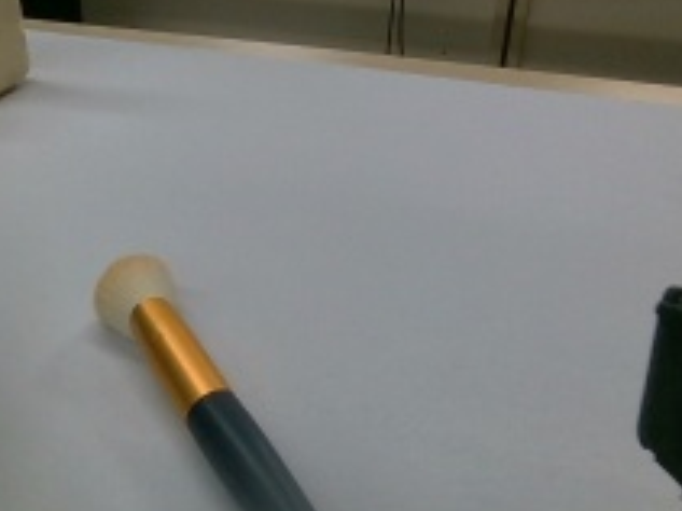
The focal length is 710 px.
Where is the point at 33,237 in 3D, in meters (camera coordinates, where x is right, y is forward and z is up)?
(-0.134, 0.291, 0.008)

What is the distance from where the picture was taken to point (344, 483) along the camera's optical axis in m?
0.19

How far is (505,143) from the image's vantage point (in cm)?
38.4

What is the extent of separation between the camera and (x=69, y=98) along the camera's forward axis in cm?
43.7

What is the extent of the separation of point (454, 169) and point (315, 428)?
7.36 inches

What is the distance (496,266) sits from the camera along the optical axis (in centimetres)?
28.4

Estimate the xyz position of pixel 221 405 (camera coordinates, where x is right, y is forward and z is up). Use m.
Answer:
(-0.033, 0.190, -0.041)

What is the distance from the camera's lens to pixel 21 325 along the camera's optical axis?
0.791ft

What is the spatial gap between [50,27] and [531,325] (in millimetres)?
587

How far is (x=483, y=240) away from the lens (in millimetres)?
301

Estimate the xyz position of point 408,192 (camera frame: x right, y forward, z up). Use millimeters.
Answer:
(30, 337, 29)

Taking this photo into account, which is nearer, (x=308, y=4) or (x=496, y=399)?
(x=496, y=399)

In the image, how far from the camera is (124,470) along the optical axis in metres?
0.19

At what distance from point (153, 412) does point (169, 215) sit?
12.3 cm

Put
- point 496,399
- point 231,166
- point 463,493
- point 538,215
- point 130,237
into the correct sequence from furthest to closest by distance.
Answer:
point 231,166
point 538,215
point 130,237
point 496,399
point 463,493

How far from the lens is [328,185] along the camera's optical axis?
1.113ft

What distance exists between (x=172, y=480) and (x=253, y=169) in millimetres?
196

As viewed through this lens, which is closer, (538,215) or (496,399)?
(496,399)

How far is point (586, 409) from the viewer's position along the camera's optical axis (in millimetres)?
221

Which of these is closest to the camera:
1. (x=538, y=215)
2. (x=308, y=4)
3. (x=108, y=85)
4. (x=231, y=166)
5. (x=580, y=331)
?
(x=580, y=331)

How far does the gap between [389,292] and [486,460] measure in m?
0.08

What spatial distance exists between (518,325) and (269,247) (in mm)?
101

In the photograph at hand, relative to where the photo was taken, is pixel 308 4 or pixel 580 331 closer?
pixel 580 331
